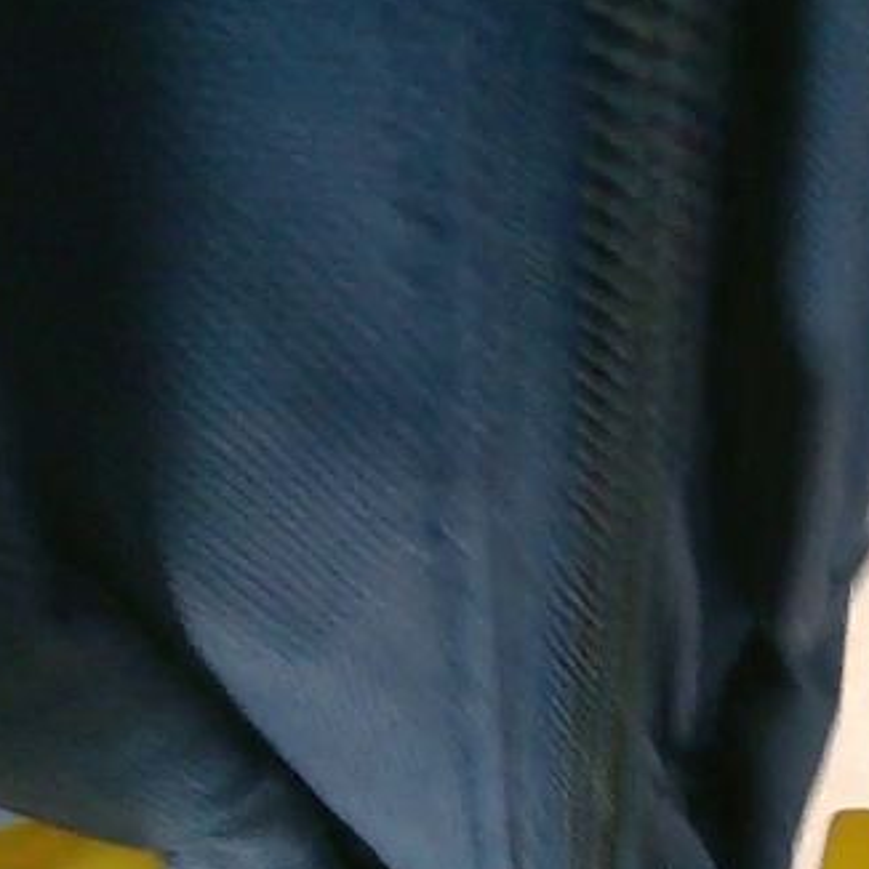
If the goal is to get the bag fabric seen at (105,297) nearer the photo's vertical midline, should I tap its left or right side?
Answer: Left.
Want the black zipper teeth seen at (646,86) farther from the image centre? Push it from which side, left or right?
Answer: Left.
